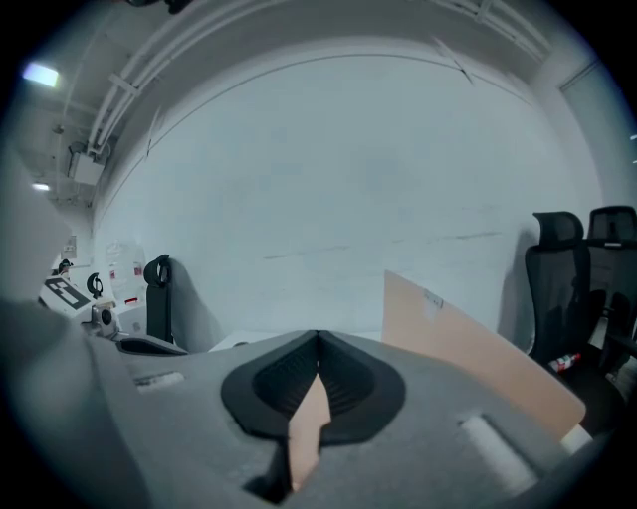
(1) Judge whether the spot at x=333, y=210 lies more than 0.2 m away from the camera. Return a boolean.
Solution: True
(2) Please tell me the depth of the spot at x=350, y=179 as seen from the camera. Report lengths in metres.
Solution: 0.480 m
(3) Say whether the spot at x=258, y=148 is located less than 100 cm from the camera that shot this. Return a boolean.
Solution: True
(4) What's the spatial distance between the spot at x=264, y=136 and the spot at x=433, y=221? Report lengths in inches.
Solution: 29.0 in
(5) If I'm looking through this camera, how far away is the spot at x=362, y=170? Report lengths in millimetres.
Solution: 471 mm
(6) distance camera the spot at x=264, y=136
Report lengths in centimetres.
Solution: 52.2 cm
